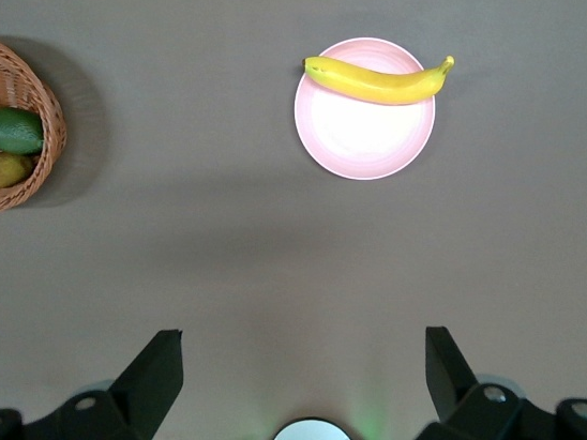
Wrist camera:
Relative to my fingers, the banana at (377, 81) is on my right.
